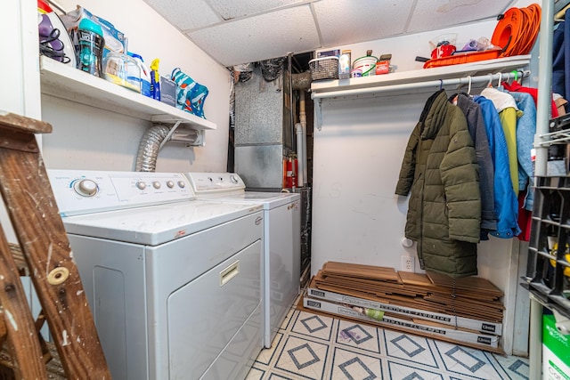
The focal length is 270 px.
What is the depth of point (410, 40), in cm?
190.4
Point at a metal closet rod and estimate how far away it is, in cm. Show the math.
Position in the image: (421, 84)
Opposite edges: (311, 96), (530, 73)
Span in pixels = sqrt((530 - 311)**2 + (96 - 73)**2) = 220 px
Actual span ~ 127.7 cm
Distance = focal length * actual span / span in pixels = 270 * 127.7 / 220 = 156.7 cm
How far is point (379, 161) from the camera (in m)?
2.006
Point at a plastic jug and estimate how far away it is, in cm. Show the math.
Position in the image: (90, 47)
Opposite edges: (88, 19), (92, 74)
Span in pixels = sqrt((92 - 88)**2 + (74 - 19)**2) = 55 px
Actual span ~ 23.4 cm
Distance = focal length * actual span / span in pixels = 270 * 23.4 / 55 = 114.9 cm
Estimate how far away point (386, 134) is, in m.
1.980
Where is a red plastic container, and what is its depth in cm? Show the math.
Position in the image: (463, 58)
Opposite edges: (424, 64), (500, 52)
Span in pixels = sqrt((500 - 424)**2 + (64 - 52)**2) = 77 px
Actual span ~ 45.2 cm
Distance = focal length * actual span / span in pixels = 270 * 45.2 / 77 = 158.5 cm
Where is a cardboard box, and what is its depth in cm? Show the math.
Position in the image: (409, 312)
Opposite edges: (307, 291), (501, 330)
Span in pixels = sqrt((501 - 307)**2 + (330 - 291)**2) = 198 px
Actual span ~ 123.9 cm
Distance = focal length * actual span / span in pixels = 270 * 123.9 / 198 = 169.0 cm
